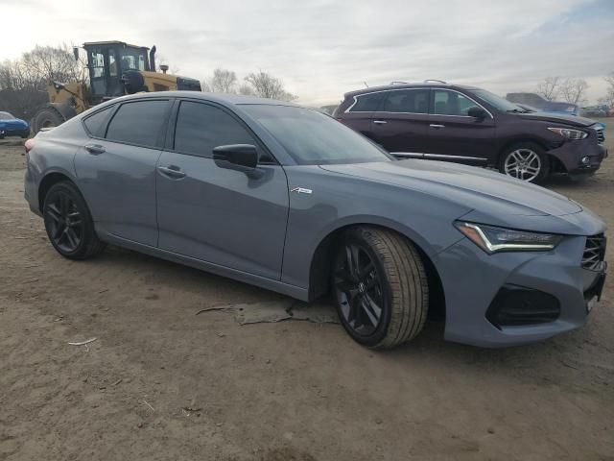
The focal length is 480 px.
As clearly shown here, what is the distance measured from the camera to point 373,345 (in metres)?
2.73

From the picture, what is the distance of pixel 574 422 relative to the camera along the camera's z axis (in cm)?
220

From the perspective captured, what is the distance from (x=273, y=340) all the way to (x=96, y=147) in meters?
2.34

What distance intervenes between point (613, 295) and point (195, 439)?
318 centimetres

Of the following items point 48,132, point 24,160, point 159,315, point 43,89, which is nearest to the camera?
point 159,315

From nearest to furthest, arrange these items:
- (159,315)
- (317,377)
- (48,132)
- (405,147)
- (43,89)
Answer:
(317,377), (159,315), (48,132), (405,147), (43,89)

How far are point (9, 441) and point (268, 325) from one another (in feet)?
4.95

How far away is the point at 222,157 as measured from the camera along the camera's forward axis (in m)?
3.01

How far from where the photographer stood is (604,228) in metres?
2.82

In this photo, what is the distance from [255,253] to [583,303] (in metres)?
1.89

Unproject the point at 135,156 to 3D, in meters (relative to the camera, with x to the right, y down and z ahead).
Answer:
(-1.32, -0.57, 3.71)

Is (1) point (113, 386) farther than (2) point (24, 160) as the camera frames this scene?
No

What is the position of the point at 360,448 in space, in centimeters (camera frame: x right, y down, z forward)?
(22, 92, 203)

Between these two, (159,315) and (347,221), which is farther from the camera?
(159,315)

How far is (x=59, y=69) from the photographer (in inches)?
1988

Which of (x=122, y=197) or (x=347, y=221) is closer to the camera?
(x=347, y=221)

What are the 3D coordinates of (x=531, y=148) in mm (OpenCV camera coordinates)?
(3472, -1271, 7441)

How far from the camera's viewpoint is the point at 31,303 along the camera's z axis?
11.1ft

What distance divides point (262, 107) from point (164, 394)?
2.15m

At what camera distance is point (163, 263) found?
4301 millimetres

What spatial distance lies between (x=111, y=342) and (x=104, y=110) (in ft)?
7.45

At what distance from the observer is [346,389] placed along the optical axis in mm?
2432

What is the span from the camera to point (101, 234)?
13.3ft
